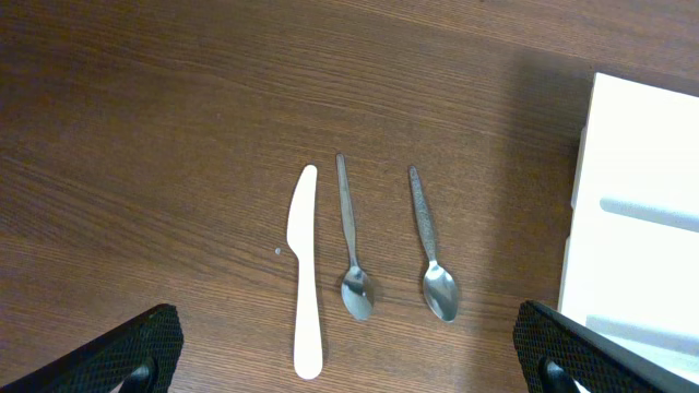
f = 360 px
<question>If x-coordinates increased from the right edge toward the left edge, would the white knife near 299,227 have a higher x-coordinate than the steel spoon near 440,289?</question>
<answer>yes</answer>
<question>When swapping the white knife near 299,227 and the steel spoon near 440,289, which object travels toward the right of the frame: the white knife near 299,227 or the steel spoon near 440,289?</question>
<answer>the white knife</answer>
